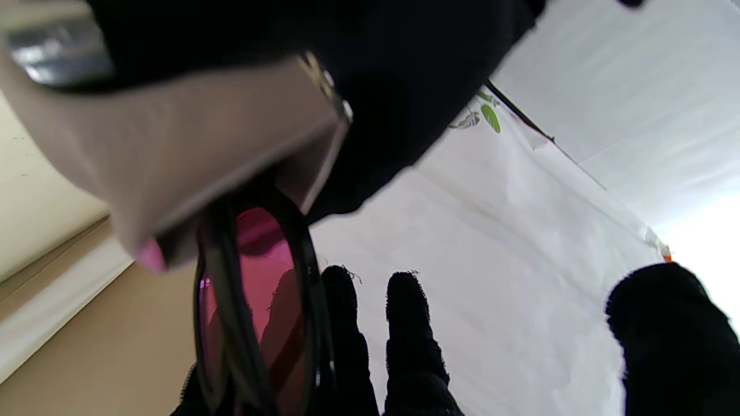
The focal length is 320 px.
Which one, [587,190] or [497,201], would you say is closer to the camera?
[497,201]

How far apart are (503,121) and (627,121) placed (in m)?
0.370

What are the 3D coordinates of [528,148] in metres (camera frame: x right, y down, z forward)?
(0.490, -0.167, 0.900)

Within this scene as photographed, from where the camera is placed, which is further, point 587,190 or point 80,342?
point 587,190

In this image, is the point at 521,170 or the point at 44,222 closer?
the point at 44,222

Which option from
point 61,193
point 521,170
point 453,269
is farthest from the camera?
point 521,170

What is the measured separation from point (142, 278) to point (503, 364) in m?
0.502

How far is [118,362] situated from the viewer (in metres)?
0.333

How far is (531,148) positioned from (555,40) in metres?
0.309

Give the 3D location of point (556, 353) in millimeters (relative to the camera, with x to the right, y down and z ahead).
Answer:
(321, 235, 503)

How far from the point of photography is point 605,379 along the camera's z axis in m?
0.520

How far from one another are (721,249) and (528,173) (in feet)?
2.543

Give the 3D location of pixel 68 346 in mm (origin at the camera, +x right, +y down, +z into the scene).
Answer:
(-303, 147, 326)

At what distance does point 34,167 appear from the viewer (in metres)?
0.263

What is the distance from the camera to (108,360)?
1.086 feet

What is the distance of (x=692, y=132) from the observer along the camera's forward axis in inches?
33.36

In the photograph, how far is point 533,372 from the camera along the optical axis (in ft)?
1.531

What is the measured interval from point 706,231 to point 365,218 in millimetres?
1158

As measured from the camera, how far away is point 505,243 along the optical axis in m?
0.595

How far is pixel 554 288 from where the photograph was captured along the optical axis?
0.579 metres

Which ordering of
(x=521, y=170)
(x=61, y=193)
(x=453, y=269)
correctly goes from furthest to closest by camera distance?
(x=521, y=170) → (x=453, y=269) → (x=61, y=193)

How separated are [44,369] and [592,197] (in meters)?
1.157

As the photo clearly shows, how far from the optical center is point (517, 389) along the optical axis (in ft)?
1.454
